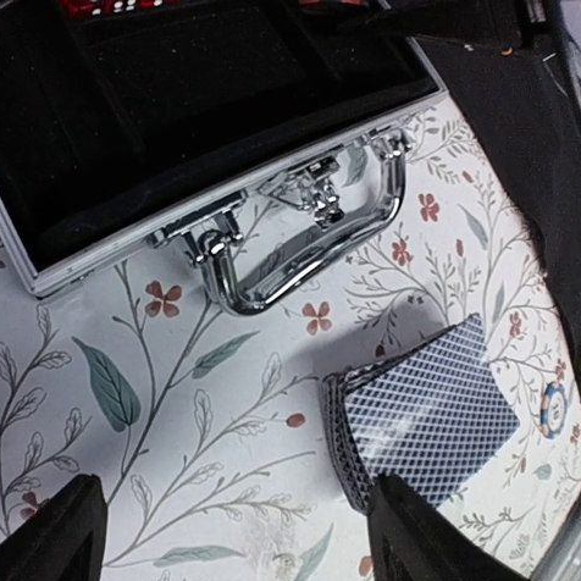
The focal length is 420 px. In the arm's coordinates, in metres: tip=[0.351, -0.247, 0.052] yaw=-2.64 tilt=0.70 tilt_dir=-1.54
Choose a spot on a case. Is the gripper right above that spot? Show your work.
Case: at (119, 133)
Where the gripper would land: (188, 456)
Gap right in the picture ≈ -0.030 m
Gap up in the picture ≈ 0.108 m
Picture right, in the arm's axes = (cos(yaw), sin(yaw)) = (cos(-2.64), sin(-2.64)) = (-0.877, -0.481)
Picture up, in the arm's axes = (-sin(yaw), cos(yaw)) = (0.481, -0.877)
Move = gap right · picture right + gap up · picture up = -0.030 · (-0.877, -0.481) + 0.108 · (0.481, -0.877) = (0.078, -0.080) m
Goal = tip + move = (0.351, -0.247) + (0.078, -0.080) = (0.429, -0.327) m
Length of the move = √(0.078² + (-0.080)²) = 0.112 m
Lined up (within 0.02 m)? 0.112 ≥ 0.02, so no
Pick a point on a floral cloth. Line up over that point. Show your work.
Floral cloth: at (121, 378)
Where the gripper would land: (188, 456)
Gap right in the picture ≈ -0.024 m
Gap up in the picture ≈ 0.028 m
Picture right, in the arm's axes = (cos(yaw), sin(yaw)) = (cos(-2.64), sin(-2.64)) = (-0.877, -0.481)
Picture up, in the arm's axes = (-sin(yaw), cos(yaw)) = (0.481, -0.877)
Move = gap right · picture right + gap up · picture up = -0.024 · (-0.877, -0.481) + 0.028 · (0.481, -0.877) = (0.035, -0.013) m
Goal = tip + move = (0.351, -0.247) + (0.035, -0.013) = (0.386, -0.260) m
Length of the move = √(0.035² + (-0.013)²) = 0.037 m
Already lined up (within 0.02 m)? 0.037 ≥ 0.02, so no
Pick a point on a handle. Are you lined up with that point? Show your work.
Handle: at (389, 147)
Where the gripper would land: (188, 456)
Gap right in the picture ≈ 0.078 m
Gap up in the picture ≈ 0.121 m
Picture right, in the arm's axes = (cos(yaw), sin(yaw)) = (cos(-2.64), sin(-2.64)) = (-0.877, -0.481)
Picture up, in the arm's axes = (-sin(yaw), cos(yaw)) = (0.481, -0.877)
Move = gap right · picture right + gap up · picture up = 0.078 · (-0.877, -0.481) + 0.121 · (0.481, -0.877) = (-0.010, -0.144) m
Goal = tip + move = (0.351, -0.247) + (-0.010, -0.144) = (0.341, -0.391) m
Length of the move = √((-0.010)² + (-0.144)²) = 0.144 m
Lined up (within 0.02 m)? 0.144 ≥ 0.02, so no
